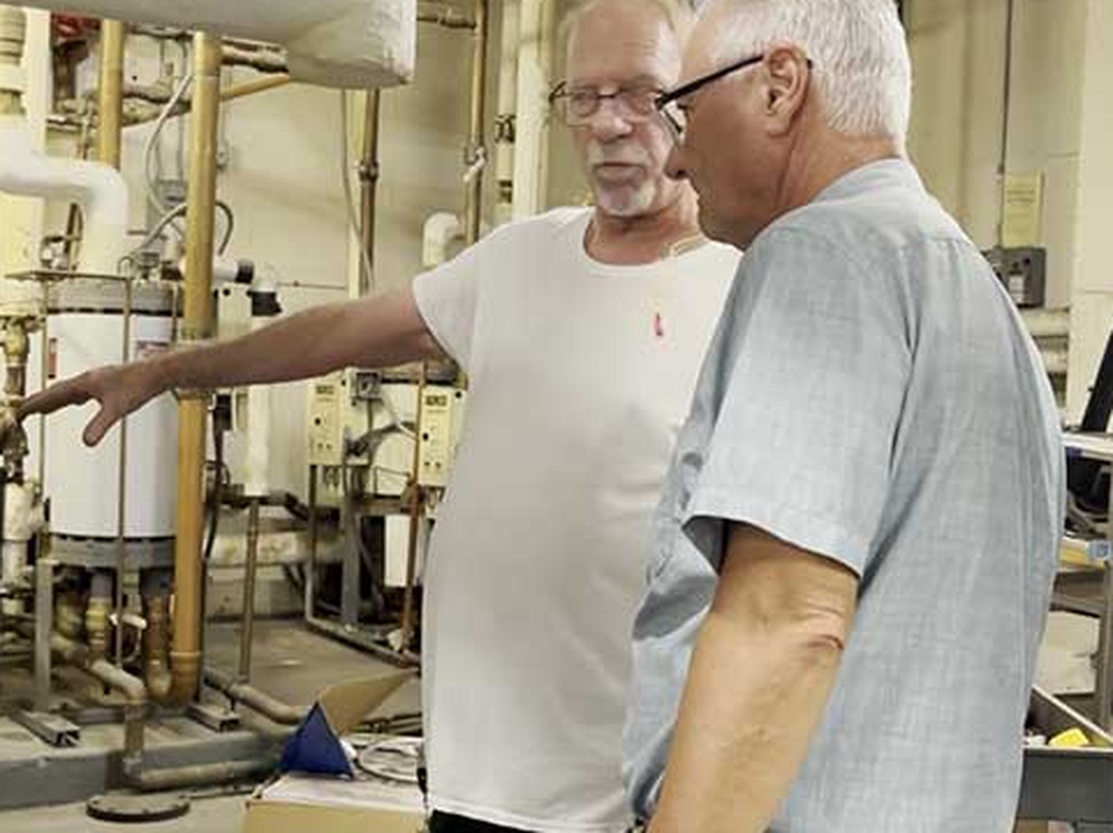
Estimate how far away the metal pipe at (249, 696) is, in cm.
436.1
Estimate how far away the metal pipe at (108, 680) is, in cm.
398.2
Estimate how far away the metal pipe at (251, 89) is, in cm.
504.3
